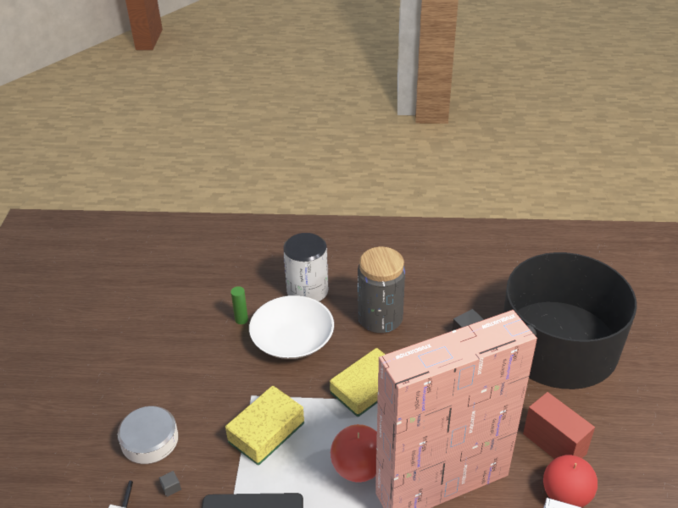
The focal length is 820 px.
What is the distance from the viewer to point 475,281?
4.859ft

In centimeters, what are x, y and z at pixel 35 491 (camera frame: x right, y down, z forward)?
(-43.5, 34.0, 117.4)

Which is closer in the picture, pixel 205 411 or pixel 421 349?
pixel 421 349

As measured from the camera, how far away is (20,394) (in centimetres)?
130.5

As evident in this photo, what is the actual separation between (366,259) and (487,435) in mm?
371

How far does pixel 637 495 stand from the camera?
1.15 m

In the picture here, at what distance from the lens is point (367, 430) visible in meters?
1.16

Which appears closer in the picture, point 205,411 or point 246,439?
point 246,439

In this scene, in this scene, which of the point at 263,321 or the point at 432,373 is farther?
the point at 263,321

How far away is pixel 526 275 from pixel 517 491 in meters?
0.37

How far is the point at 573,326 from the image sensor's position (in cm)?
138.9

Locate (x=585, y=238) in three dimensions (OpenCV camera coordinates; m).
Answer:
(0.470, -0.030, 1.564)

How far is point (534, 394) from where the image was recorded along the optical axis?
1.29 m

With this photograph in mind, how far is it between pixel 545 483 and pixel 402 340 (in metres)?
0.35

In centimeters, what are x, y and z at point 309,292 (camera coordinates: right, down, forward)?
(-5.1, 6.7, 142.1)

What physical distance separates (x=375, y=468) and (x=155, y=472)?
0.32m

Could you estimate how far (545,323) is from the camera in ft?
4.58

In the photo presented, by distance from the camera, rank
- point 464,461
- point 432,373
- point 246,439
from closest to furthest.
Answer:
point 432,373 < point 464,461 < point 246,439

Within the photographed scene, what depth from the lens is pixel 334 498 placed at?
1.16 metres

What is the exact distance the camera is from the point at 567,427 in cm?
116.0

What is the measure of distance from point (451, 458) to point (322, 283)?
44.5 centimetres

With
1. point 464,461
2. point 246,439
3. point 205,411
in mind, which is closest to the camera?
point 464,461

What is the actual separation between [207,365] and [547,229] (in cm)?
70.5
